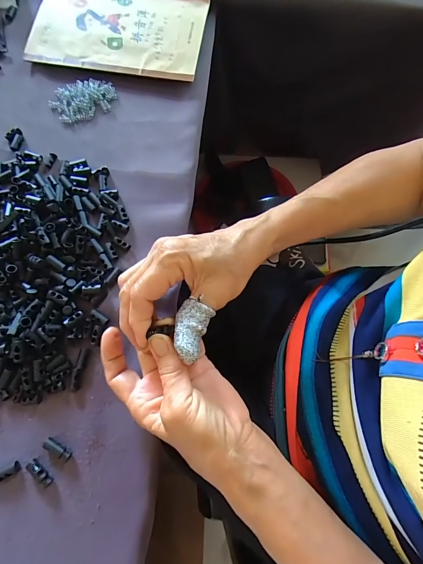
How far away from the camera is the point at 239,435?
218mm

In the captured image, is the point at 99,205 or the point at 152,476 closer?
the point at 152,476

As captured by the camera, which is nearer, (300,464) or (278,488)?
(278,488)

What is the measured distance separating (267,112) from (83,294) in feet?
1.752

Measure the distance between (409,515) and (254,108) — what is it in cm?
63.0

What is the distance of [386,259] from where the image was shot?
26.09 inches

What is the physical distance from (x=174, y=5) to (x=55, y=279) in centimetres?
38.4

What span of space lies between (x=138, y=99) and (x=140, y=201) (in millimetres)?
136

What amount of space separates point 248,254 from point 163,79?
26.4cm

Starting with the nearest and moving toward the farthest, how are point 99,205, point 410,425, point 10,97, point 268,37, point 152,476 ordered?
point 410,425
point 152,476
point 99,205
point 10,97
point 268,37

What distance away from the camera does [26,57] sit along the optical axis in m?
0.346

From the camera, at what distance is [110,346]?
0.794ft

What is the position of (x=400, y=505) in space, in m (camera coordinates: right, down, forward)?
(0.134, 0.160, 0.233)

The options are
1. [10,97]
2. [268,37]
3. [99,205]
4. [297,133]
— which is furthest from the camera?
[297,133]

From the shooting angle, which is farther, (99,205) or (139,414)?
(99,205)

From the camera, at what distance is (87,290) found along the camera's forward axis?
280 millimetres

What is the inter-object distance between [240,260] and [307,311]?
0.165 meters

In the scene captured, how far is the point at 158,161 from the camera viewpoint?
33.5 centimetres

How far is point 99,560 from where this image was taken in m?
0.244

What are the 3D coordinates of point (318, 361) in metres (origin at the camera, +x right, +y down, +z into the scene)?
(0.099, 0.073, 0.293)

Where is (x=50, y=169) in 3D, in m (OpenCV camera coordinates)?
(-0.177, -0.125, 0.321)

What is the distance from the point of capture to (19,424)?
0.260 meters

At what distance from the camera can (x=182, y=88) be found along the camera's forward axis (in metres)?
0.356
